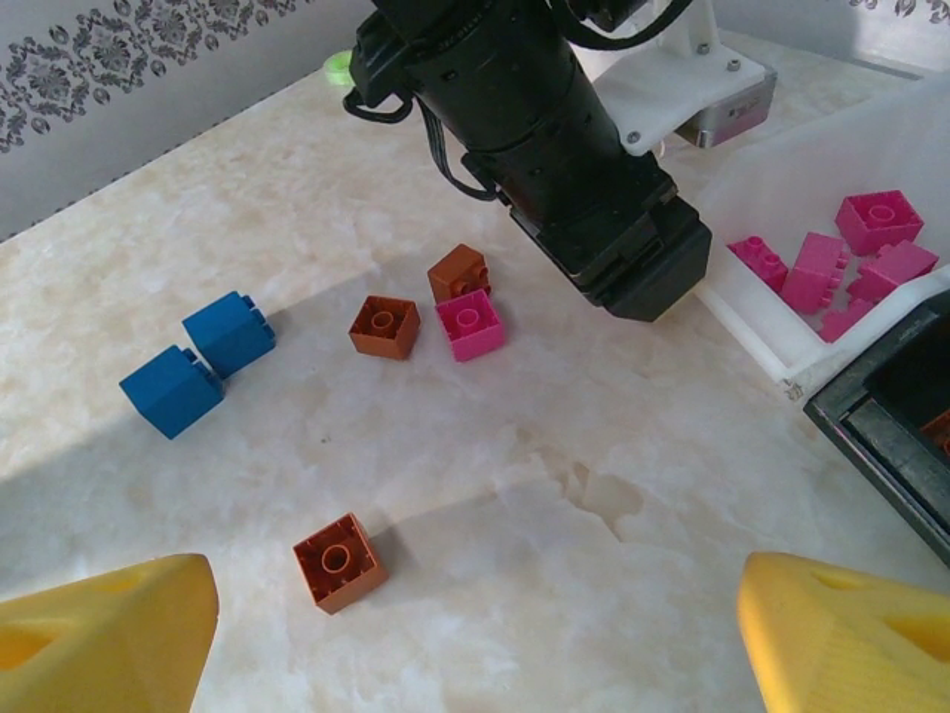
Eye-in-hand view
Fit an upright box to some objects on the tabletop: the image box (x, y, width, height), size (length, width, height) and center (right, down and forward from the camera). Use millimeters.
blue toy brick: [120, 346, 103, 94]; [43, 31, 33]; [-176, 22, 346] mm
blue toy brick: [183, 291, 93, 88]; [42, 32, 32]; [-151, -12, 368] mm

